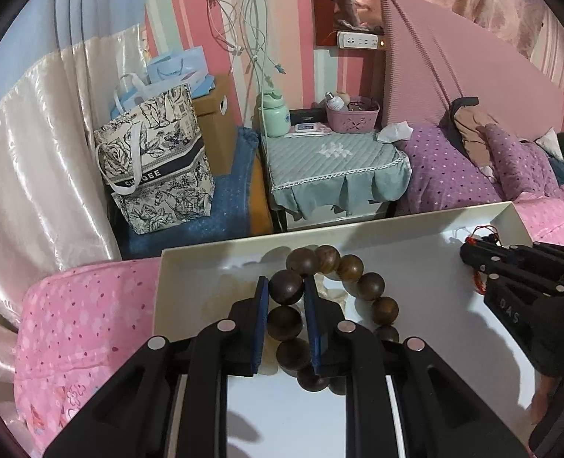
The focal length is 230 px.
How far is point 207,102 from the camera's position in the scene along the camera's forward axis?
0.494 m

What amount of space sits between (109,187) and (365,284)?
1.966ft

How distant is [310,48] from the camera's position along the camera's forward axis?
0.601m

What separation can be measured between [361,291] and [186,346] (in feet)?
0.366

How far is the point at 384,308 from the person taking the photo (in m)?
0.129

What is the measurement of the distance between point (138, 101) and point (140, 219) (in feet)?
1.077

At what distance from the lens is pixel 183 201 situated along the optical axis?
1.679 feet

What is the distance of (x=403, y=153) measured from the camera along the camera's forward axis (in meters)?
0.662

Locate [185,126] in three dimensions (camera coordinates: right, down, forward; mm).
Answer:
(-204, -214, 416)

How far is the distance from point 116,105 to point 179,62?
248 mm

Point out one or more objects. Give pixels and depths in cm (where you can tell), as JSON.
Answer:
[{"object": "wooden bead bracelet", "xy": [371, 284]}, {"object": "white box", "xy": [197, 284], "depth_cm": 15.4}]

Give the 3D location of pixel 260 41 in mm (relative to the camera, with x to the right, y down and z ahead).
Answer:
(-74, -615, 560)

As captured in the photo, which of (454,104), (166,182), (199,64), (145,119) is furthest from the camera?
(454,104)

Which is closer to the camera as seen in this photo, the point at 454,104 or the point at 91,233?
the point at 91,233

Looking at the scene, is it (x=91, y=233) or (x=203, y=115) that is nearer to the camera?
(x=91, y=233)

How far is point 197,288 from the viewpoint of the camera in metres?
0.152

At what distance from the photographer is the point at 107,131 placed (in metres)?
0.329

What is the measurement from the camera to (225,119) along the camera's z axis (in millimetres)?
638
